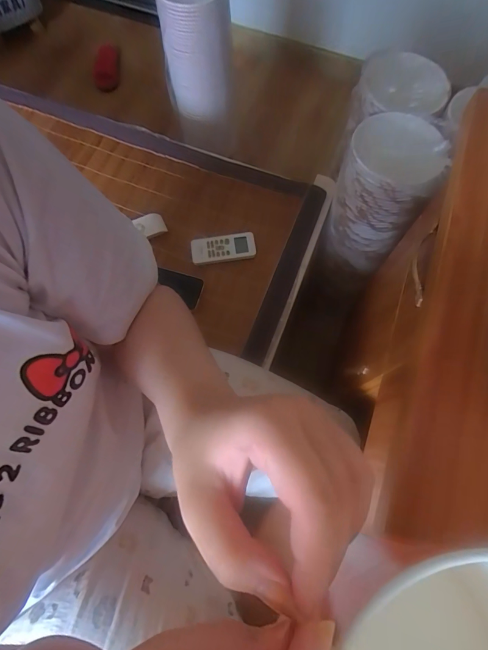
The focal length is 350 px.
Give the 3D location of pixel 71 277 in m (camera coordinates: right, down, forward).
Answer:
(-0.126, -0.034, 0.255)

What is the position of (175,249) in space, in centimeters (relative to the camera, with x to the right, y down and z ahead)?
(-14.4, -15.9, 73.4)

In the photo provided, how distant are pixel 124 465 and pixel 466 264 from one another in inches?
16.46

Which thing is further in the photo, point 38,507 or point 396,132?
point 396,132

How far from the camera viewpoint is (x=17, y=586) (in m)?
0.27

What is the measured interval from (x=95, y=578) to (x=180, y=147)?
0.83 meters

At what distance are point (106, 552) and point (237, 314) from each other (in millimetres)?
447

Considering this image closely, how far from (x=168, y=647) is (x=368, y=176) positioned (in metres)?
0.66

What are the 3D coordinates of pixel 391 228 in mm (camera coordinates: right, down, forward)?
(294, -191, 696)

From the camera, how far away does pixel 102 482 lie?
0.36m

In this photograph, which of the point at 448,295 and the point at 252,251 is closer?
the point at 448,295

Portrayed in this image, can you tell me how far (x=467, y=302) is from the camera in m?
0.33

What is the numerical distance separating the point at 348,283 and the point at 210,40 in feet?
2.30

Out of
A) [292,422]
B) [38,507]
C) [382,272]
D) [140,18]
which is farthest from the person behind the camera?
[140,18]

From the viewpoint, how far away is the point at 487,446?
0.921 ft

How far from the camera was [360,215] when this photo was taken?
0.68m

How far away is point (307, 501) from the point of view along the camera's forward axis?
0.454 feet

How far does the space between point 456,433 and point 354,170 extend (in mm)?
493

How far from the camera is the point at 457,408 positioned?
0.29 metres

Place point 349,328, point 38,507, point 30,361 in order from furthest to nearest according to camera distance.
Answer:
point 349,328, point 38,507, point 30,361

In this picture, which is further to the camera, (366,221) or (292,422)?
(366,221)

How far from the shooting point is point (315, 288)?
1038mm

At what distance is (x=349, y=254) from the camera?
82.6cm
